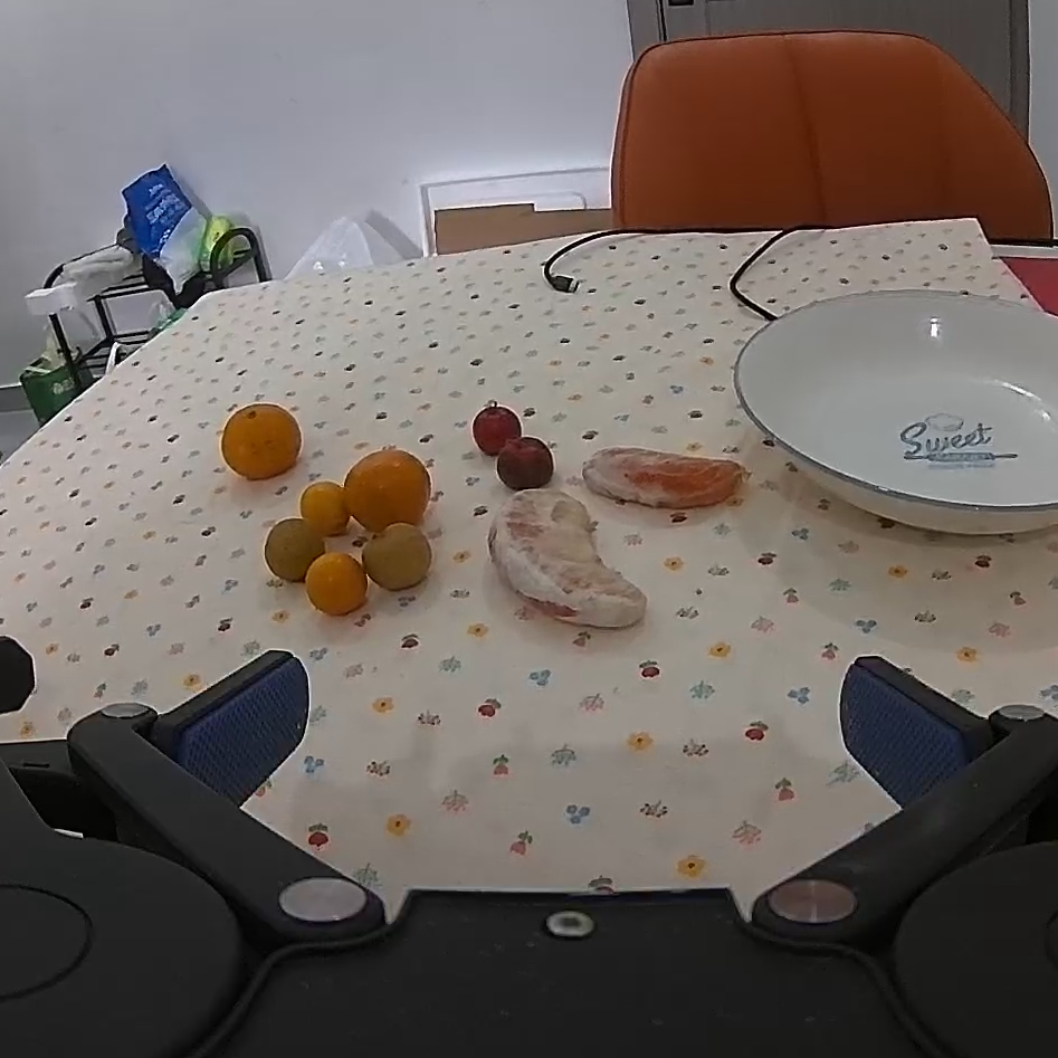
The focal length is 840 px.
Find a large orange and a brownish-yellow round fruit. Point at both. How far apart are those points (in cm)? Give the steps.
Large orange: at (388, 486), depth ≈ 36.0 cm
Brownish-yellow round fruit: at (400, 558), depth ≈ 32.9 cm
Difference in the image plane ≈ 3.0 cm
Depth difference = 36.0 − 32.9 = 3.1 cm
Total distance = √(difference in the image plane² + depth difference²) = √(3.0² + 3.1²) = 4.3 cm
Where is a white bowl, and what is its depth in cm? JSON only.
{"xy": [946, 411], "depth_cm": 39.0}
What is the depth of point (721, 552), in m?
0.334
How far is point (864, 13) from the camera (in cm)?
153.3
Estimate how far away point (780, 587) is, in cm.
31.1
